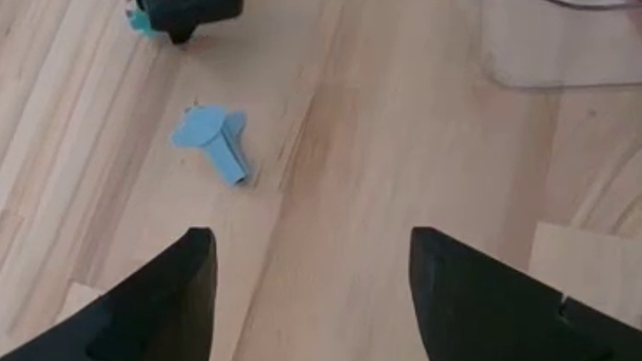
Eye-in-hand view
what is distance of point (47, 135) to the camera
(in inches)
About 16.8 inches from the camera.
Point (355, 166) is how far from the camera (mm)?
Looks like 336 millimetres.
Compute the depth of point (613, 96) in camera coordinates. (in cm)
Somewhere near 30.3 centimetres.
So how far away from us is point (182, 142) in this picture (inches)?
I'd estimate 13.1 inches.
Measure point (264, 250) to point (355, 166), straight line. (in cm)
Roughly 7.3 centimetres in a straight line.
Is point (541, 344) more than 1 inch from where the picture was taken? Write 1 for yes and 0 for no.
1
